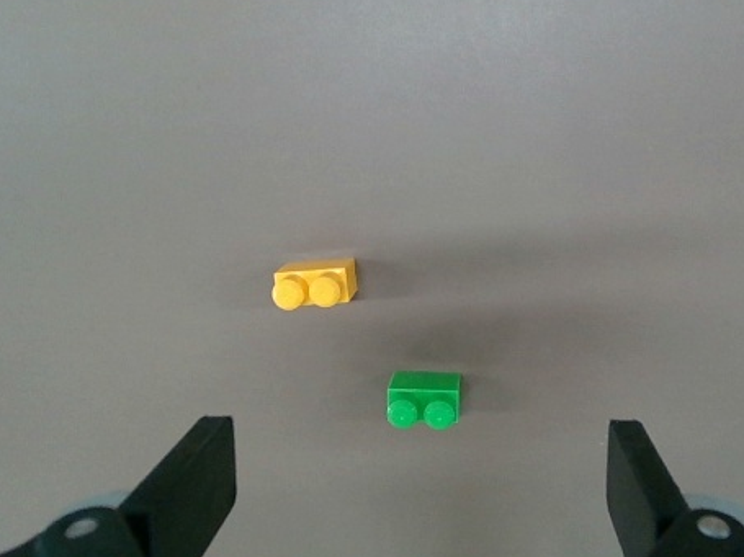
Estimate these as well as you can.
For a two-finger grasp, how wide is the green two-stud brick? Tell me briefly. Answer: Maybe 0.062 m.
